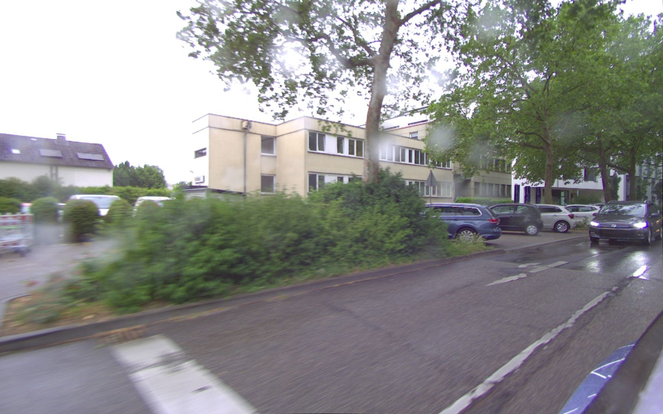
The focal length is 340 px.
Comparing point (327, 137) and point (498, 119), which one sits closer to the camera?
point (498, 119)

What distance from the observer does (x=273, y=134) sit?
25.7 metres

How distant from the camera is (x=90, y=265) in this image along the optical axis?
15.0 ft

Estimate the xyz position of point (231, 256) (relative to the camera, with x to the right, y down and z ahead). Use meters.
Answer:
(-1.83, 0.98, 6.54)

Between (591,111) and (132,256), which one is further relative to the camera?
(591,111)

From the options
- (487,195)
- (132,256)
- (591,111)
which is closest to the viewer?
(132,256)

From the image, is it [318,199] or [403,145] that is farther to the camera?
[403,145]

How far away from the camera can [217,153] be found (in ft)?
75.1

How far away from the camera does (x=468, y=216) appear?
11937mm

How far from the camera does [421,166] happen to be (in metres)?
31.6

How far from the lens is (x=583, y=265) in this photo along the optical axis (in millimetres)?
8021

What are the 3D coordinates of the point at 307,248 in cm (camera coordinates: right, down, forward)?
(-38, 86, 675)

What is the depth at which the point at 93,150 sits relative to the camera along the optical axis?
1945 inches

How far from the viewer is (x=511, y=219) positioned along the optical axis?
1622cm

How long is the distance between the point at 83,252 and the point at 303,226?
143 inches

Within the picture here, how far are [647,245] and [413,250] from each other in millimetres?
9664

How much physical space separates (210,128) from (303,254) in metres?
18.3

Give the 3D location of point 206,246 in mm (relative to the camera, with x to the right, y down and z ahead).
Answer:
(-1897, 664, 5382)

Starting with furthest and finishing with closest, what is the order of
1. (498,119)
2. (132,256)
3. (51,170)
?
(51,170) > (498,119) > (132,256)

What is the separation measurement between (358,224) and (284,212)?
2.09 meters

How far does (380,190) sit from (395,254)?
1.98 m

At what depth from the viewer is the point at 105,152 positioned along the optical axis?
50004 mm

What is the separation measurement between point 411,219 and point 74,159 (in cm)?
5116
